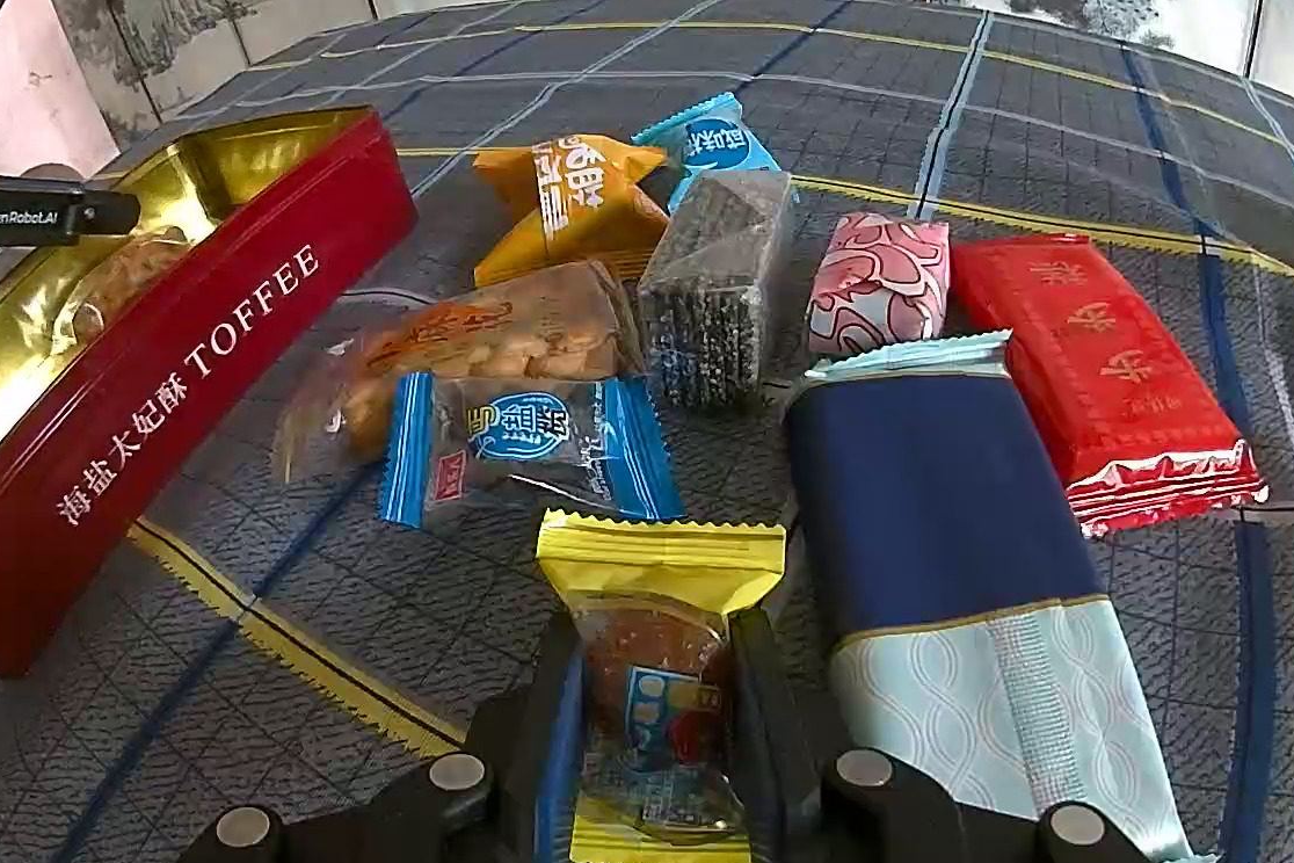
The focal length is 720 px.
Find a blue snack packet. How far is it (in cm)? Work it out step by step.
Pixel: (464, 436)
Edges: (389, 450), (664, 450)
Size in pixels = 664 − 389 = 275 px
Real size ≈ 6.2 cm
Depth = focal length × real size / size in pixels = 720 × 6.2 / 275 = 16.2 cm
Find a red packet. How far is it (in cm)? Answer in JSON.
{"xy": [1140, 442], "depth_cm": 13.2}
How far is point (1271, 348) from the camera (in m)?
0.159
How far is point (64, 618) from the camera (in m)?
0.149
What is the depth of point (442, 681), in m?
0.131
